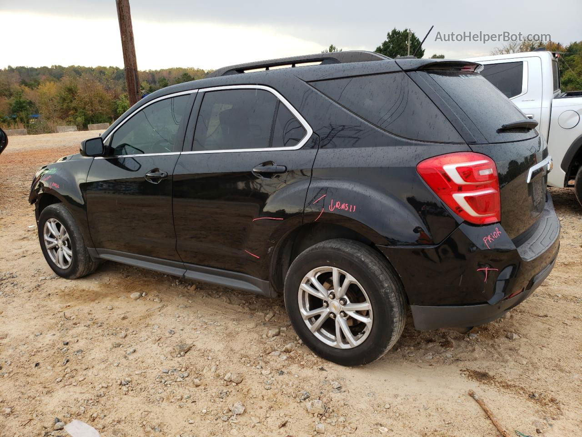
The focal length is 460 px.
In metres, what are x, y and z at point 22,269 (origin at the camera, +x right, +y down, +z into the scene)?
(-2.92, 0.55, 5.01)

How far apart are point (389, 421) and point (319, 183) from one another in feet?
4.45

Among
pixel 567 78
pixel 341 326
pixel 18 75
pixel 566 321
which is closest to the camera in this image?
pixel 341 326

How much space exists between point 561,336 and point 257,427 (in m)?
2.16

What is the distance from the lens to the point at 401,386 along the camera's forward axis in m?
2.70

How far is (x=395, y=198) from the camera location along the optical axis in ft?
8.09

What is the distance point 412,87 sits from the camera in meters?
2.55

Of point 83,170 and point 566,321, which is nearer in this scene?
point 566,321

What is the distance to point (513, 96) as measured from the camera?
6.25 metres

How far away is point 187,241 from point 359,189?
1.53 metres

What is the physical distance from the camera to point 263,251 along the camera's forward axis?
3072mm

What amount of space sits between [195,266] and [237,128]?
1.11 metres

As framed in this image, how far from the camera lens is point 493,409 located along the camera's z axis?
245 cm

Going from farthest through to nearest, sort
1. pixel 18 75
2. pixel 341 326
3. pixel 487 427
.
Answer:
pixel 18 75 > pixel 341 326 > pixel 487 427

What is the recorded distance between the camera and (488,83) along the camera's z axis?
3039 millimetres

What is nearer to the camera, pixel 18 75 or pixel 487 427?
pixel 487 427

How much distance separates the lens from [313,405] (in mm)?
2545

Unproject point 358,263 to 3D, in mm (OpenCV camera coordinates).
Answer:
(381, 254, 2588)

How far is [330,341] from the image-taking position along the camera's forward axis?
9.47ft

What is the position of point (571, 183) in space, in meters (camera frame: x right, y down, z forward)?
(4.71, -0.58, 7.73)

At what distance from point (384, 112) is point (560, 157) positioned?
4454 millimetres

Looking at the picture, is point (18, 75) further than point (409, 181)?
Yes

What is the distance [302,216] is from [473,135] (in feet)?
3.46
